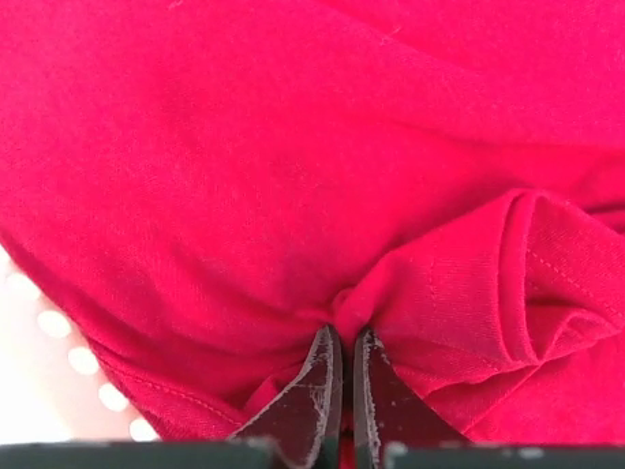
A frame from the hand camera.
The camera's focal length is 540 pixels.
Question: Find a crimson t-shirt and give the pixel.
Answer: column 335, row 132

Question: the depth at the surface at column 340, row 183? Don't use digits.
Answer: Thirteen centimetres

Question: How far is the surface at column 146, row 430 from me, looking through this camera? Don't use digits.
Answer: Thirteen centimetres

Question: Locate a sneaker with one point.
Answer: Not found

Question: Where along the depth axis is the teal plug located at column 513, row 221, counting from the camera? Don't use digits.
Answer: Not in this picture

